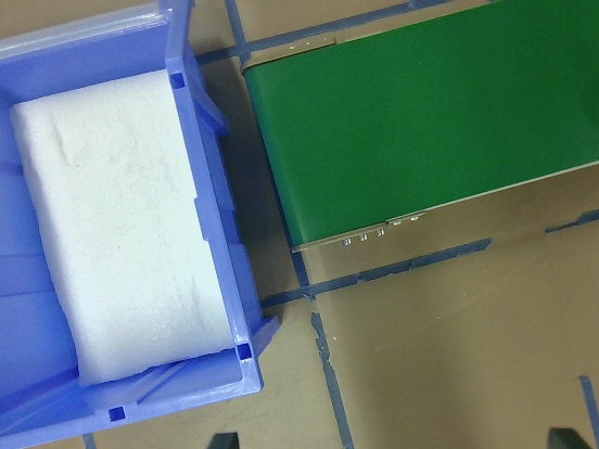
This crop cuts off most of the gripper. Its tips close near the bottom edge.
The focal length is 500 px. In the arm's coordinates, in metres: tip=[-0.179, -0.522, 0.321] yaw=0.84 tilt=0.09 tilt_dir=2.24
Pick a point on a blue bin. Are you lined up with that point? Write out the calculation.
Blue bin: pixel (45, 406)
Going straight down, the gripper lands at: (358, 315)
Gap right in the picture ≈ -0.255 m
Gap up in the picture ≈ -0.059 m
Picture right, in the arm's axes = (cos(yaw), sin(yaw)) = (cos(0.84), sin(0.84)) = (0.667, 0.745)
Picture up, in the arm's axes = (-sin(yaw), cos(yaw)) = (-0.745, 0.667)
Move = gap right × picture right + gap up × picture up = -0.255 × (0.667, 0.745) + (-0.059) × (-0.745, 0.667) = (-0.126, -0.229) m
Target = tip + move = (-0.179, -0.522) + (-0.126, -0.229) = (-0.305, -0.751) m
Length of the move = √((-0.126)² + (-0.229)²) = 0.261 m
Lined up (within 0.02 m)? 0.261 ≥ 0.02, so no
